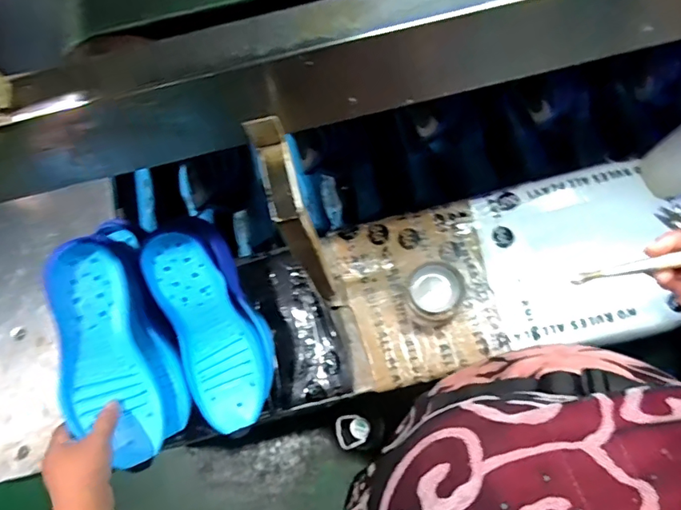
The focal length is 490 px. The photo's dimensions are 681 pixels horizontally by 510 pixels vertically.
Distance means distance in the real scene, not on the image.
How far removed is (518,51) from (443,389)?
30.2 centimetres

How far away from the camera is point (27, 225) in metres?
0.804

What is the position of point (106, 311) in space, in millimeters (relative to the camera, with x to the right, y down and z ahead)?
(-281, 68, 593)

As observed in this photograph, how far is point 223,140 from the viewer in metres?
0.404

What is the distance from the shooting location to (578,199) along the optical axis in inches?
29.37

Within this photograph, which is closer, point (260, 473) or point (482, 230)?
point (482, 230)

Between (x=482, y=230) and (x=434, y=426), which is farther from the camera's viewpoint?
(x=482, y=230)

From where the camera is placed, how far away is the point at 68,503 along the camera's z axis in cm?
44.8

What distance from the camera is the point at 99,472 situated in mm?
483

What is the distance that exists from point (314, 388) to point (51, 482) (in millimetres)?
318

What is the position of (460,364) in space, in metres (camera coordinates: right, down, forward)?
(0.170, 0.156, 0.688)

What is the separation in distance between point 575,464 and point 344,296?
498mm

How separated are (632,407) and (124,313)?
21.35 inches

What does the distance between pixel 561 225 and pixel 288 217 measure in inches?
19.92

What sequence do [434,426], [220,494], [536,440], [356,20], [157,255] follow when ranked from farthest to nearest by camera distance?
[220,494] → [157,255] → [356,20] → [434,426] → [536,440]

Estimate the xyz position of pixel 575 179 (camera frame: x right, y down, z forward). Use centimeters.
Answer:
(36.4, -11.7, 75.3)

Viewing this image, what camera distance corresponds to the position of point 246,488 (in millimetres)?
1321

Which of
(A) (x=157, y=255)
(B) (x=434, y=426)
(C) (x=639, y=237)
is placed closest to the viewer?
(B) (x=434, y=426)

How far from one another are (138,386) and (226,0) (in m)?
0.442

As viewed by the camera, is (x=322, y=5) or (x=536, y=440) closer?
(x=536, y=440)

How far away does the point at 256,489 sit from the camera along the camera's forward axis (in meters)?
1.321

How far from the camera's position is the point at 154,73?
35.8 centimetres

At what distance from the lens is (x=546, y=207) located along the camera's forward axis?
749mm
